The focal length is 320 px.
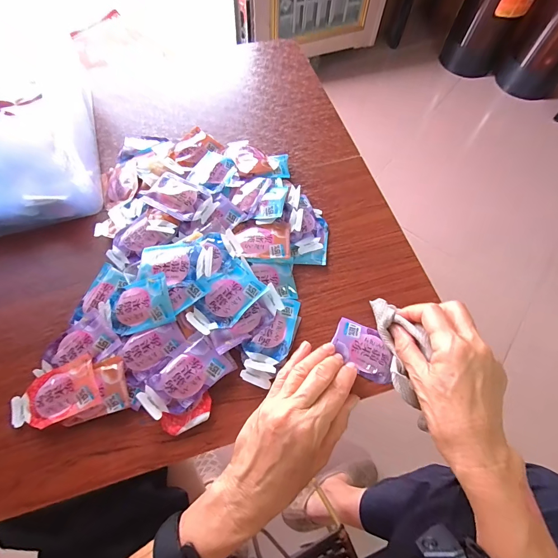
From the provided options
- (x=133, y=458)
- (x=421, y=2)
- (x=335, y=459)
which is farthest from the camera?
(x=421, y=2)

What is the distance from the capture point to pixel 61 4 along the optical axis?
4.190 ft

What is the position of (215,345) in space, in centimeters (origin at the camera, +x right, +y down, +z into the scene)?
(-5.9, 6.2, 29.8)

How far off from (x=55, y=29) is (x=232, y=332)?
1.451 metres

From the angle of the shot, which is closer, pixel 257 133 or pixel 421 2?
pixel 257 133

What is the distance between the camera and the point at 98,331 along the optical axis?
0.307 meters

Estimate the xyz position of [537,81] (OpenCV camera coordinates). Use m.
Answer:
(1.090, -0.835, 1.350)

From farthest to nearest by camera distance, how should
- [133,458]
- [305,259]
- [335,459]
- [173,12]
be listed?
[173,12]
[335,459]
[305,259]
[133,458]

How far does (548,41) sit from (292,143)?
149.6 centimetres

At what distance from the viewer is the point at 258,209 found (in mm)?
364

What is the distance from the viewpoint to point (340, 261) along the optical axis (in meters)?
0.360

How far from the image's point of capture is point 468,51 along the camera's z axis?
137.7 cm

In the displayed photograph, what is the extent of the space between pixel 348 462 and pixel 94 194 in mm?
686

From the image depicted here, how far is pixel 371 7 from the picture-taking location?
117.6 centimetres

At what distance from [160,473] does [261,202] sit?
1.188 feet

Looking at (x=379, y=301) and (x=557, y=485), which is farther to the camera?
(x=557, y=485)

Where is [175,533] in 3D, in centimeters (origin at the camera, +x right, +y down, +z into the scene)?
(-7.9, 19.5, 24.5)

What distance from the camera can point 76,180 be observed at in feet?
1.083

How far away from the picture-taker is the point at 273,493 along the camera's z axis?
244 mm

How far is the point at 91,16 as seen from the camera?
4.365 ft

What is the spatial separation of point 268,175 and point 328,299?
17.1 cm

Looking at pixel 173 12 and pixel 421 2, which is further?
pixel 173 12

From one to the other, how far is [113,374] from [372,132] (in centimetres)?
175.6
